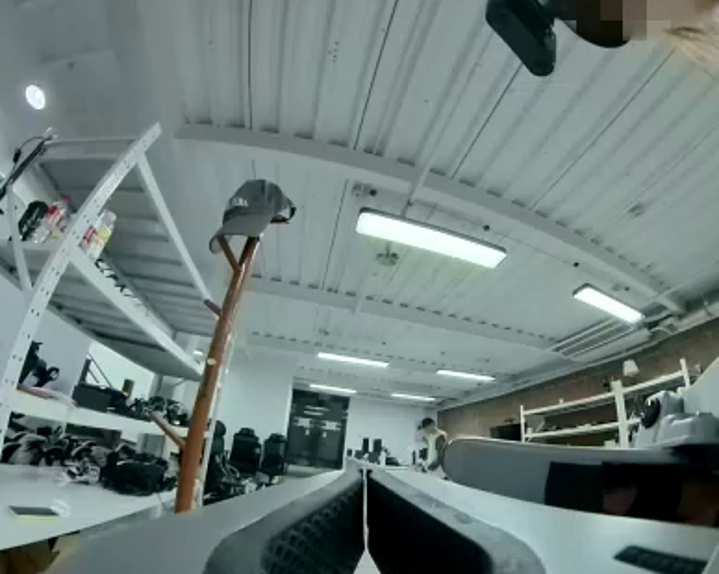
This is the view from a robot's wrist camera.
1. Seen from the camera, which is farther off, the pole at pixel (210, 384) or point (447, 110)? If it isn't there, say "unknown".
Point (447, 110).
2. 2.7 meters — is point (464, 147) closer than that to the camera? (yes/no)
Yes.
